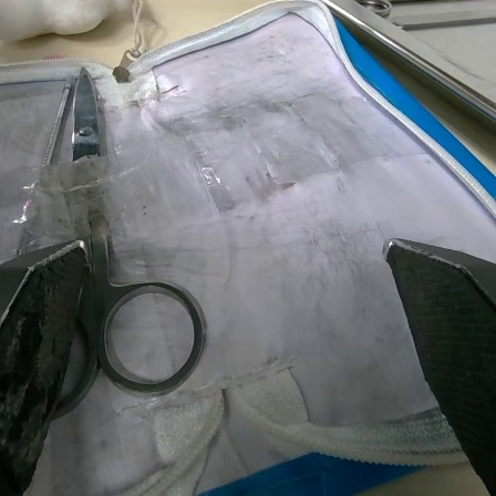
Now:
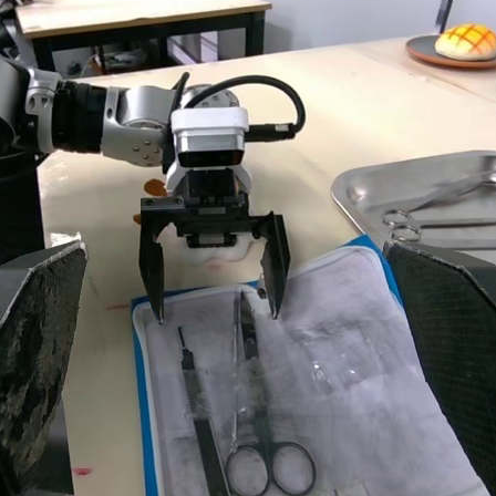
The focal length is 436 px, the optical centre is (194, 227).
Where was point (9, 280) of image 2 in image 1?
on the gripper
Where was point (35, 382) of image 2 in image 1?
on the gripper
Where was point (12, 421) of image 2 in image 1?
on the gripper
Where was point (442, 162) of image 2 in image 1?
out of view
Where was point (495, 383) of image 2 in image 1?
on the gripper
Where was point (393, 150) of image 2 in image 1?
out of view
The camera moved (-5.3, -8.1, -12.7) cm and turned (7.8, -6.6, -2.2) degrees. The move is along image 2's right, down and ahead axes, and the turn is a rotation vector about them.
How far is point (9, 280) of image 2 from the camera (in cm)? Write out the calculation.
Match in image 1: it moves with the camera, so can't triangulate
Estimated depth ≈ 6.9 cm
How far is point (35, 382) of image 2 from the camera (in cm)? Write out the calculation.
Match in image 1: it moves with the camera, so can't triangulate
Estimated depth ≈ 7.0 cm
